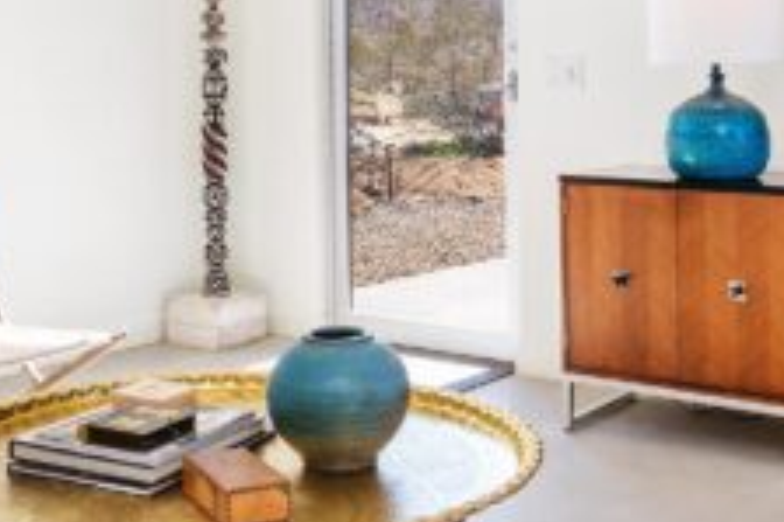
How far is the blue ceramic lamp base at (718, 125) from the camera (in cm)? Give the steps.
Opposite edges: (717, 63), (717, 186)
Actual size ≈ 32.9 cm
Apparent size = 186 - 63 = 123 px
Focal length ≈ 1260 px
Distance = focal length · actual size / apparent size = 1260 · 32.9 / 123 = 337.0 cm
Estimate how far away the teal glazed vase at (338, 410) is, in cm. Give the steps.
Opposite edges: (338, 326), (338, 476)
Actual size ≈ 21.0 cm
Apparent size = 476 - 326 = 150 px
Distance = focal length · actual size / apparent size = 1260 · 21.0 / 150 = 176.4 cm
